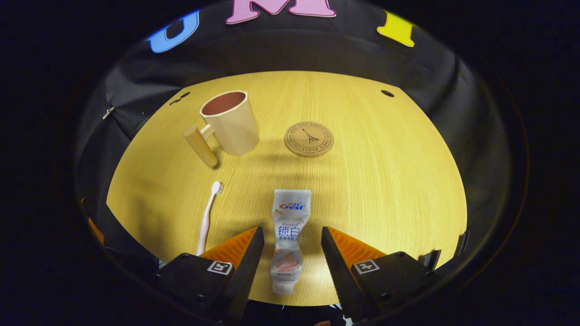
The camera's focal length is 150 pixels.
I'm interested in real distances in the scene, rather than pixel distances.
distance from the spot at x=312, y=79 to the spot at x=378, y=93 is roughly 9 inches
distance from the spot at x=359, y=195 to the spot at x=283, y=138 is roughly 7 inches
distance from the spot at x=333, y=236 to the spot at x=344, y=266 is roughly 2 inches
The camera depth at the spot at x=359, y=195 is 8 inches.
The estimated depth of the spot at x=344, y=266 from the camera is 3 inches.
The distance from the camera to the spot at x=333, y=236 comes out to 5 inches.
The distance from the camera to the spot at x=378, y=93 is 14 inches.
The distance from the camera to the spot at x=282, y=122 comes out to 11 inches.
